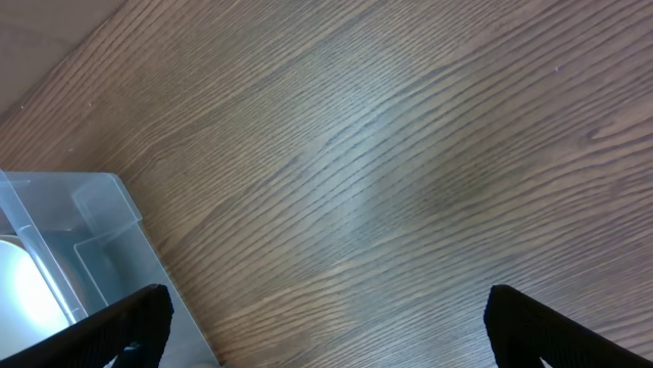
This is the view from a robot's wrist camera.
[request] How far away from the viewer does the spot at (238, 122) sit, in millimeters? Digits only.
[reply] 361
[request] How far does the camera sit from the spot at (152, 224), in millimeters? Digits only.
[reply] 402
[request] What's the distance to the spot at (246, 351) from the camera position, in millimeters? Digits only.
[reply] 393
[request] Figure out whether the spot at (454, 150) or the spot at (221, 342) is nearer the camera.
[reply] spot at (454, 150)
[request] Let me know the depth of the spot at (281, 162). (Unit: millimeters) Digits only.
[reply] 355
